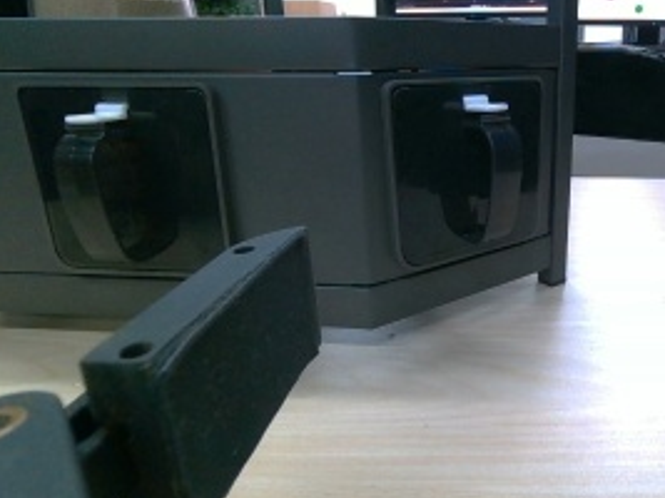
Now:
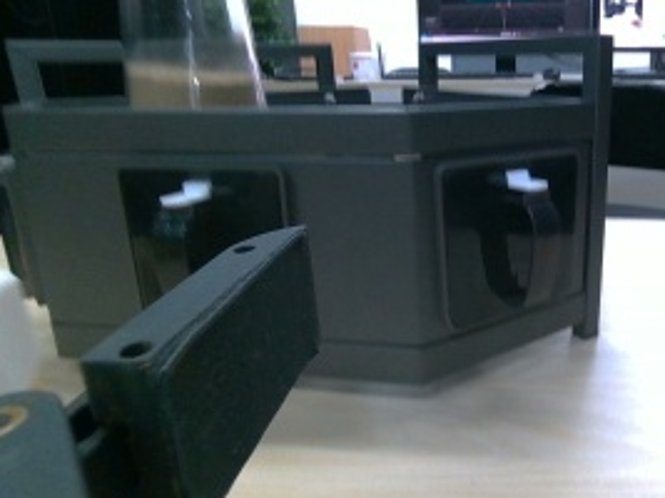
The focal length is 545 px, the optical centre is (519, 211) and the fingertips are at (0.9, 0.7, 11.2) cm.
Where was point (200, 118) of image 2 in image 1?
[114, 27]
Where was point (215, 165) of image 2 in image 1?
[132, 83]
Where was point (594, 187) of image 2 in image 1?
[559, 121]
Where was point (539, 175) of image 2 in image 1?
[498, 99]
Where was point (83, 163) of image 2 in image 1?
out of view
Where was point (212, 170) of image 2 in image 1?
[129, 88]
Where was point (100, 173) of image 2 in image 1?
out of view
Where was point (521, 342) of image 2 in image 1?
[484, 287]
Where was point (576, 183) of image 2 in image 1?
[540, 113]
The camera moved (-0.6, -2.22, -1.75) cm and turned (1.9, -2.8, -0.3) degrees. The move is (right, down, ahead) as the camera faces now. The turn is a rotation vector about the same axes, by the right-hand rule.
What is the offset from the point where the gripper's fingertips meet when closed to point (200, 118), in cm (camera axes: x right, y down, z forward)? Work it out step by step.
In image 1: (114, 27)
Lens distortion: small
With the camera's turn undone = (114, 27) rotated by (-1.9, 2.8, 0.3) degrees = (159, 51)
Shift in y = 51 - 118 = -67 px
Pixels from centre = 51 - 211 = -160 px
Depth = (focal length * move down - pixels from centre * move ahead) / shift = (545 * (-2.22) - (-160) * (-1.75)) / (-67) = (-1209.9 - 280) / (-67) = -1489.9 / (-67) = 22.2 cm
Right of the camera: about -13.1 cm
Down from the camera: about -3.9 cm
Offset = (right, down, depth) - fingertips = (-13.1, -3.9, 22.2) - (0.9, 0.7, 11.2) = (-14.0, -4.6, 11.0) cm
Between the fingers? no
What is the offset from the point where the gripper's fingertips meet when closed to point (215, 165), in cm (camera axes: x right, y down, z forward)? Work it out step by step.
In image 1: (132, 83)
Lens distortion: small
With the camera's turn undone = (132, 83) rotated by (-1.9, 2.8, 0.3) degrees = (174, 104)
Shift in y = 104 - 165 = -61 px
Pixels from centre = 104 - 211 = -107 px
Depth = (focal length * move down - pixels from centre * move ahead) / shift = (545 * (-2.22) - (-107) * (-1.75)) / (-61) = (-1209.9 - 187.25) / (-61) = -1397.15 / (-61) = 22.9 cm
Right of the camera = (x - centre x) * depth / focal length = (215 - 519) * 22.9 / 545 = -12.8 cm
Down from the camera = (y - centre y) * depth / focal length = (165 - 211) * 22.9 / 545 = -1.9 cm
Offset = (right, down, depth) - fingertips = (-12.8, -1.9, 22.9) - (0.9, 0.7, 11.2) = (-13.7, -2.6, 11.7) cm
Between the fingers? no
